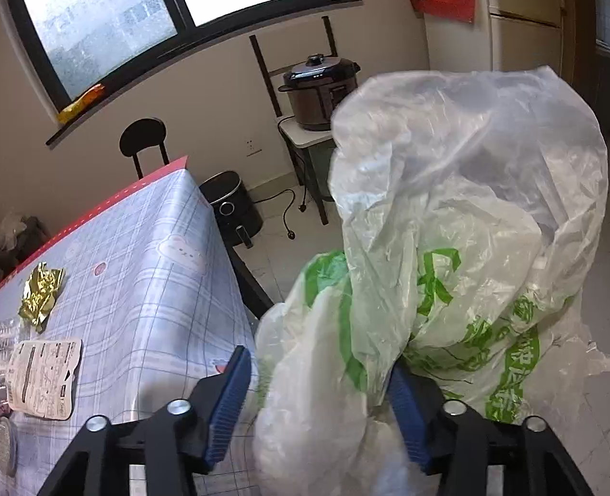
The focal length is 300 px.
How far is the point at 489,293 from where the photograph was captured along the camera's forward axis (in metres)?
0.111

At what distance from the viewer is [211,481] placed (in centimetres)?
16.1

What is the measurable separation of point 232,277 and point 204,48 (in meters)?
1.131

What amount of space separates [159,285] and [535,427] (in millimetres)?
285

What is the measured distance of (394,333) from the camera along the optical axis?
0.102 m

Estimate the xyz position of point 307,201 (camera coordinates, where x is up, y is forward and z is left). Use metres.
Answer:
(0.239, 1.485, -0.014)

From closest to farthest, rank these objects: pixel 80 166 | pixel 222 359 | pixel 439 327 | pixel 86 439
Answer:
pixel 86 439 → pixel 439 327 → pixel 222 359 → pixel 80 166

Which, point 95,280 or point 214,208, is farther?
point 214,208

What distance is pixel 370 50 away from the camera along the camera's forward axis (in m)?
1.172

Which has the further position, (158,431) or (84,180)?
(84,180)

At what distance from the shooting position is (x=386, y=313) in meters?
0.105

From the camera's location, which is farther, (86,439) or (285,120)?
(285,120)

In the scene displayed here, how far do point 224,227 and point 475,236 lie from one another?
1.265 meters

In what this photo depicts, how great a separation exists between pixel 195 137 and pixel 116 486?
1.420m

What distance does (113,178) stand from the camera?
1195 millimetres

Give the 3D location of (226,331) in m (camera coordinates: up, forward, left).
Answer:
(-0.081, 0.273, 0.077)

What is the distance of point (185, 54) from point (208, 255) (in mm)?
1116

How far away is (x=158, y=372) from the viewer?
0.594ft

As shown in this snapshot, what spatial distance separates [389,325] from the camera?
10.4 cm

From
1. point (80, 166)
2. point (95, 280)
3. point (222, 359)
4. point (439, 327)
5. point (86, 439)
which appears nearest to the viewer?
point (86, 439)

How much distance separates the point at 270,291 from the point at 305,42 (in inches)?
43.79

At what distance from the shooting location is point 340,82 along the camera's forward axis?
90.4cm

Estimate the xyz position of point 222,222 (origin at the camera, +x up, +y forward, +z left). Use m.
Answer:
(0.117, 1.285, 0.368)
